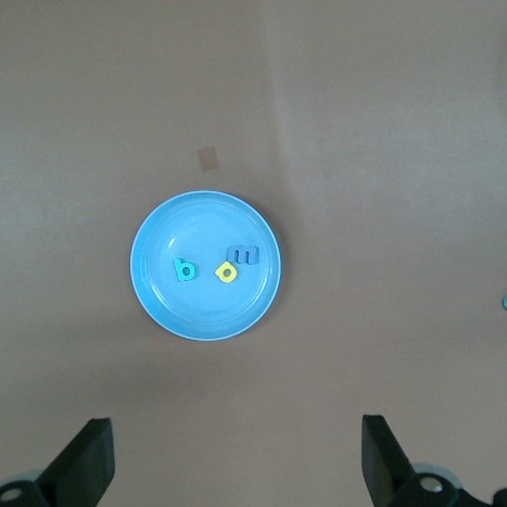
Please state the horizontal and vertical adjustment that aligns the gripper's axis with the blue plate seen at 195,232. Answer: You'd move 3 inches to the left and 3 inches up.
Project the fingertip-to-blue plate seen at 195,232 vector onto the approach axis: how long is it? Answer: Approximately 16 inches.
